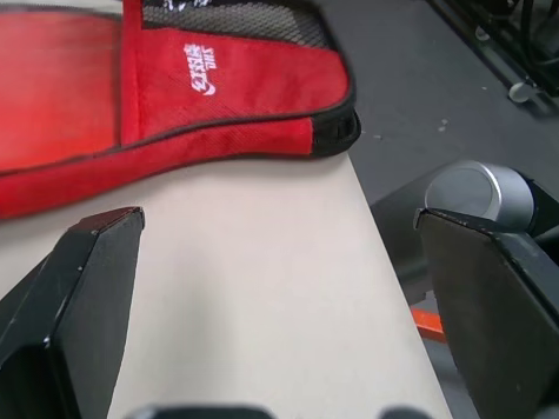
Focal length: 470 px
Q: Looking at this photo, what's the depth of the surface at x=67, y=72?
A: about 0.218 meters
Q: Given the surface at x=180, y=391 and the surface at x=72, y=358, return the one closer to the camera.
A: the surface at x=72, y=358
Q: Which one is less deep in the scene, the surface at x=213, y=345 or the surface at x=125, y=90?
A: the surface at x=213, y=345
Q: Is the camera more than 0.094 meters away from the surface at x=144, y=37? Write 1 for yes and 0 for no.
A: 1
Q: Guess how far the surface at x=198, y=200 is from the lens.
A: about 0.207 meters
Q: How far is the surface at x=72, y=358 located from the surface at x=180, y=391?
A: about 0.101 meters
